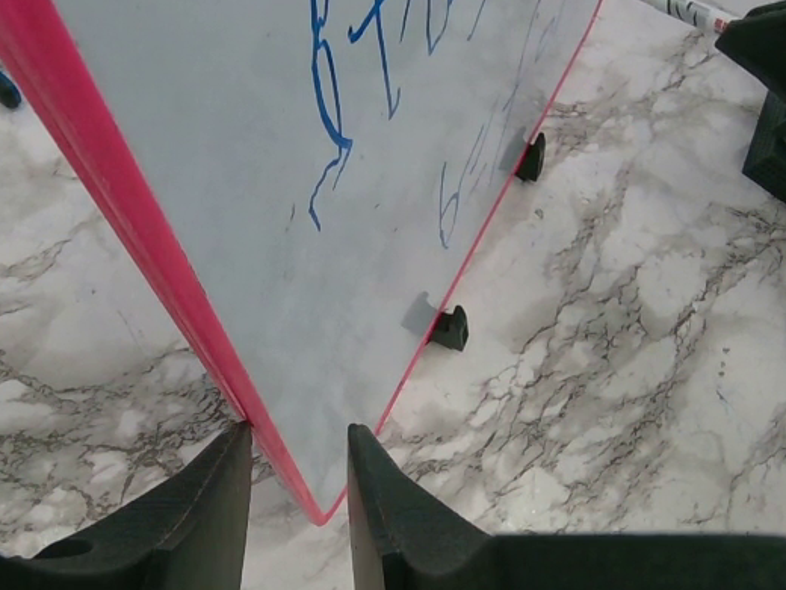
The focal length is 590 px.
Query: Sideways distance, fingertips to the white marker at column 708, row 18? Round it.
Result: My estimate is 8 in right.
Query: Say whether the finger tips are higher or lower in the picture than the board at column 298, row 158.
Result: In the picture, the finger tips appear lower than the board at column 298, row 158.
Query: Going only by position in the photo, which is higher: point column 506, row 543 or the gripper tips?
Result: In the photo, the gripper tips appear higher than point column 506, row 543.
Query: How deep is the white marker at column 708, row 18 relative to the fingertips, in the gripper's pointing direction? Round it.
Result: Estimated 9 in.
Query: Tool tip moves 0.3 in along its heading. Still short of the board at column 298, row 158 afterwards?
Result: yes
